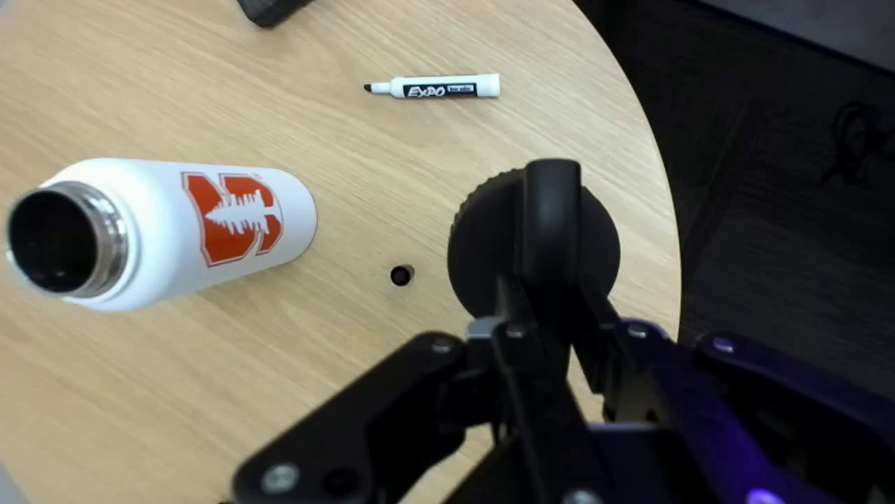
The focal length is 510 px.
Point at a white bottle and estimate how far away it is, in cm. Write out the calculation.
Pixel: (161, 231)
Endpoints: (161, 162), (161, 300)
Apparent size = 300 - 162 = 138 px
Actual size ~ 8.4 cm
Distance = focal length * actual size / apparent size = 510 * 8.4 / 138 = 31.0 cm
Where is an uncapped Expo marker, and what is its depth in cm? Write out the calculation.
Pixel: (440, 86)
Endpoints: (364, 87), (500, 86)
Apparent size = sqrt((500 - 364)**2 + (87 - 86)**2) = 136 px
Actual size ~ 11.8 cm
Distance = focal length * actual size / apparent size = 510 * 11.8 / 136 = 44.2 cm
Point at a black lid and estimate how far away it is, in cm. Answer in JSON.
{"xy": [553, 218], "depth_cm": 16.7}
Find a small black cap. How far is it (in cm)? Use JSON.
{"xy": [400, 274], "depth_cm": 45.1}
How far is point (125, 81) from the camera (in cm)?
49.0
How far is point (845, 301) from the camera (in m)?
1.107
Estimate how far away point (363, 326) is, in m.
0.489
